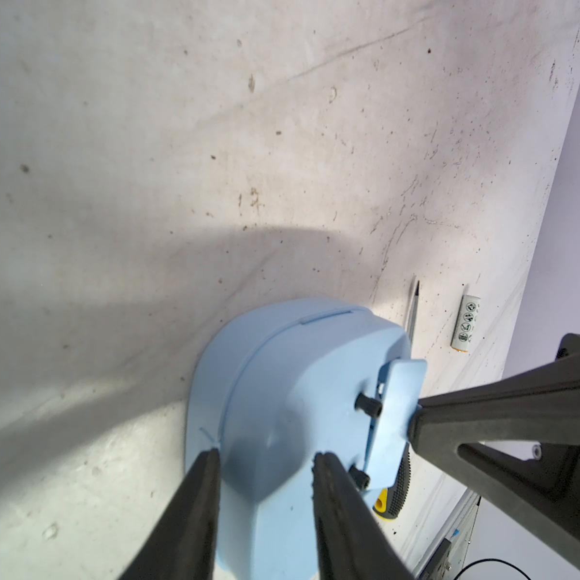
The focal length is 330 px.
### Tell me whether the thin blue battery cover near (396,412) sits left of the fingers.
No

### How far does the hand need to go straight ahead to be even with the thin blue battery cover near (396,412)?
0.032 m

